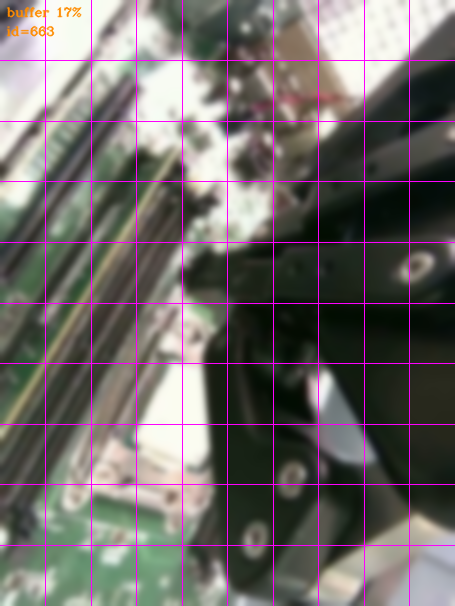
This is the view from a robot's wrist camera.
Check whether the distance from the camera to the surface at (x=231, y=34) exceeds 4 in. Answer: Yes.
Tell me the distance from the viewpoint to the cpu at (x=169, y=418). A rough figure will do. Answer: 7 in.
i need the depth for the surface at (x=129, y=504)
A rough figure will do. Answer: 7 in.
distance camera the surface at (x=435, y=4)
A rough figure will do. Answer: 6 in.
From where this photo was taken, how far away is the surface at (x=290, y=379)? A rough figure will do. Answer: 4 in.
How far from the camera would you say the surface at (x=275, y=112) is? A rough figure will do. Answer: 8 in.
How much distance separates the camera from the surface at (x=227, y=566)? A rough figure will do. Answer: 3 in.
